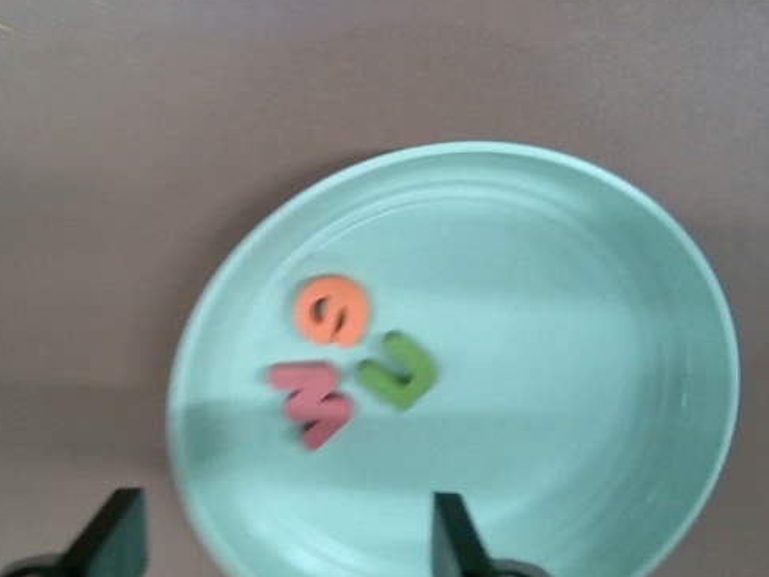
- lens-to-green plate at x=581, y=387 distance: 0.233 m
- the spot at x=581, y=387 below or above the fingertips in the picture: above
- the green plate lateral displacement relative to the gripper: 0.107 m right
